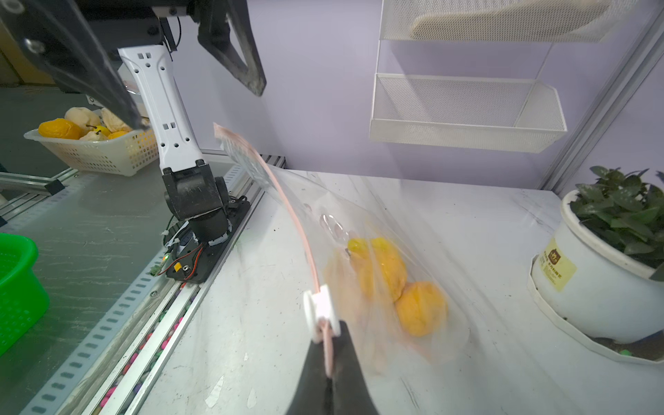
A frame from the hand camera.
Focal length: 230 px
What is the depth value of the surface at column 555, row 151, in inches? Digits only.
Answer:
22.4
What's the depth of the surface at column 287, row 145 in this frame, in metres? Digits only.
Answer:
0.691
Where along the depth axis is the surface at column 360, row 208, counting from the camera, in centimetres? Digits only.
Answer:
53.6
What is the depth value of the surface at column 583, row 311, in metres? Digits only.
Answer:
0.313
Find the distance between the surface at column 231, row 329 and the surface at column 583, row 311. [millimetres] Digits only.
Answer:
491
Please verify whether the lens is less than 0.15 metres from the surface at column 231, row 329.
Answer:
Nope
